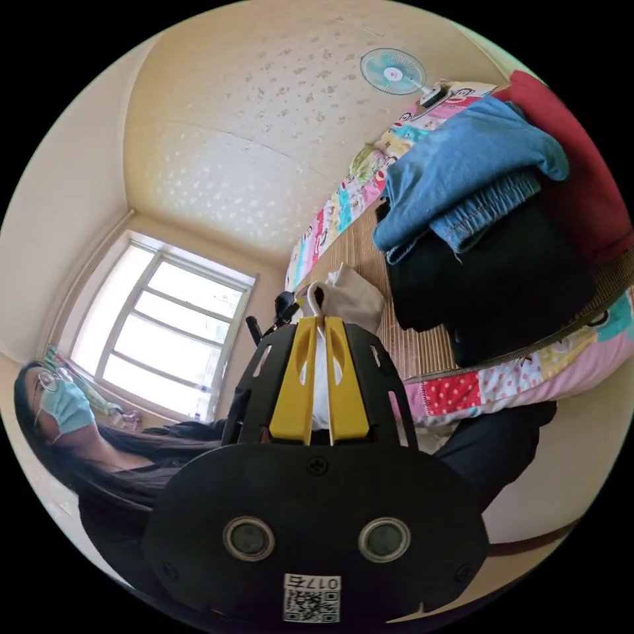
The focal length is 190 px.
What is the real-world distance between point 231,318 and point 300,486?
212.7 centimetres

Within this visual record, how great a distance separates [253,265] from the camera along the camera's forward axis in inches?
81.57

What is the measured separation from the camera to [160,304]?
161.7cm

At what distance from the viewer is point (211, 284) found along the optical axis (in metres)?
1.976

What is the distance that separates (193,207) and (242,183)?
0.706 metres

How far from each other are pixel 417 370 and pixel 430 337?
6.9 centimetres

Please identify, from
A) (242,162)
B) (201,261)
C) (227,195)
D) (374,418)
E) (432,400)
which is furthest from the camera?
(201,261)

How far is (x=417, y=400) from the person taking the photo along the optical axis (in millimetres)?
306

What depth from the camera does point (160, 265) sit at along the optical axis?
5.672 ft

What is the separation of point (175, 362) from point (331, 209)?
2000 millimetres

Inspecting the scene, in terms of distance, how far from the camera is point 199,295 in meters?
1.870

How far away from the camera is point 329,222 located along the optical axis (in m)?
1.191

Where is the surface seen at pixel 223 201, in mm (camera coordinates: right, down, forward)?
(-931, -1200, 1462)

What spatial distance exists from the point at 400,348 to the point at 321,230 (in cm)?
117.5

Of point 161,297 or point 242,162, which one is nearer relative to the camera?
point 242,162

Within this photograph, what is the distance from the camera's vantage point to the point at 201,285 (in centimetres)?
191.6

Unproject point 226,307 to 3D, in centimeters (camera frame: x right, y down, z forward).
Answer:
(-104.3, -17.9, 197.6)

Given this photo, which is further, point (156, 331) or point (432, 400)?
point (156, 331)

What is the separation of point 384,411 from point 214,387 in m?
1.936

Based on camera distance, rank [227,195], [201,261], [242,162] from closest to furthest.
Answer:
1. [242,162]
2. [227,195]
3. [201,261]

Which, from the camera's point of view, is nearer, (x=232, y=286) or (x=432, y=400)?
(x=432, y=400)

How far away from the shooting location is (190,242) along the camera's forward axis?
5.887ft

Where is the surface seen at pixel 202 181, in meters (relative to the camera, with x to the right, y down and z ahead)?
(-1.101, -1.342, 1.258)
